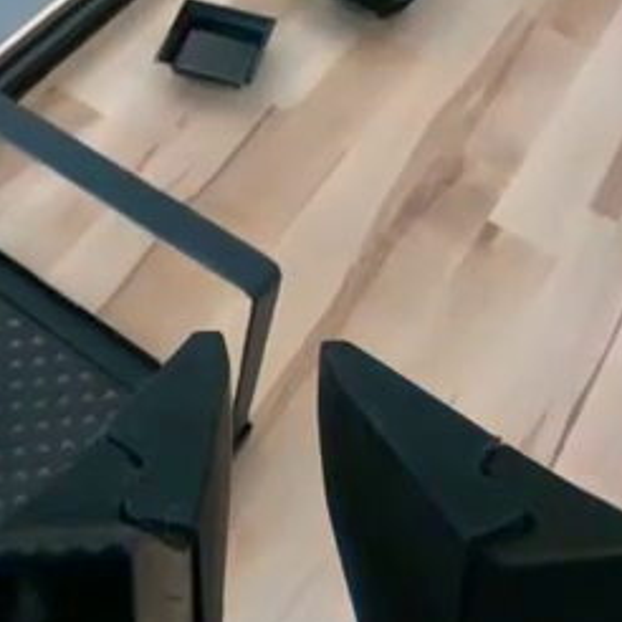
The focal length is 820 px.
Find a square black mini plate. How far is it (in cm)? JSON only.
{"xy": [213, 46], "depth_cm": 52.6}
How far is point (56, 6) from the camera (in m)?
0.531
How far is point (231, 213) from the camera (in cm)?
46.4
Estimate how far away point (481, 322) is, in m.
0.430
